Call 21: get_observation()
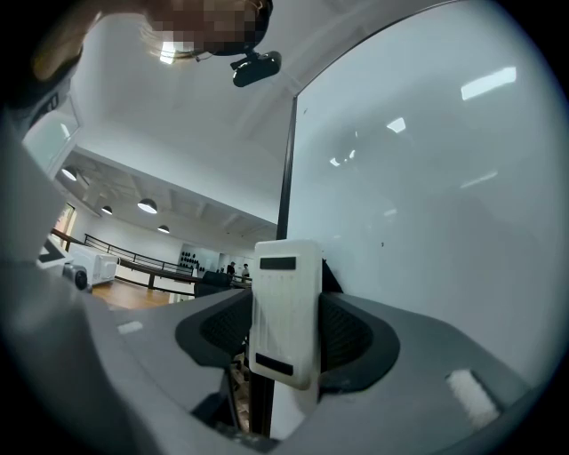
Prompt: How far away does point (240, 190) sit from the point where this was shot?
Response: around 2.6 metres

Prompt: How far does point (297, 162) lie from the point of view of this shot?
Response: around 0.2 metres

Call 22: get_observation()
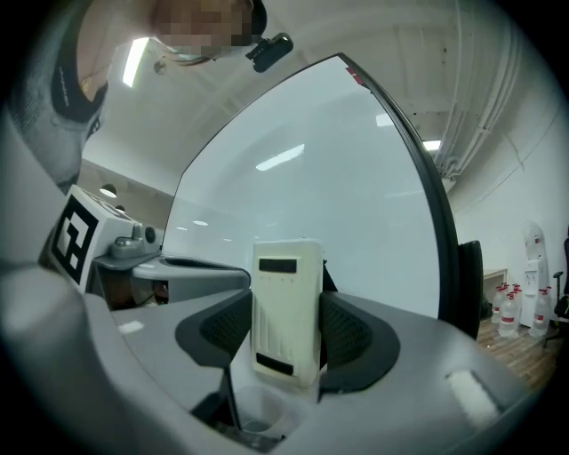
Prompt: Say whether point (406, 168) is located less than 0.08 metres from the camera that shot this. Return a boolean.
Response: false

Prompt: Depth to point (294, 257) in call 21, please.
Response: around 0.1 metres

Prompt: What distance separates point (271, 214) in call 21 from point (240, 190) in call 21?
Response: around 0.9 metres

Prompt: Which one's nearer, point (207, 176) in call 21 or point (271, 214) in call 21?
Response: point (207, 176) in call 21

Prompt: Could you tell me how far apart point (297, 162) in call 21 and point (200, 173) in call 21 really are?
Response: around 2.5 metres

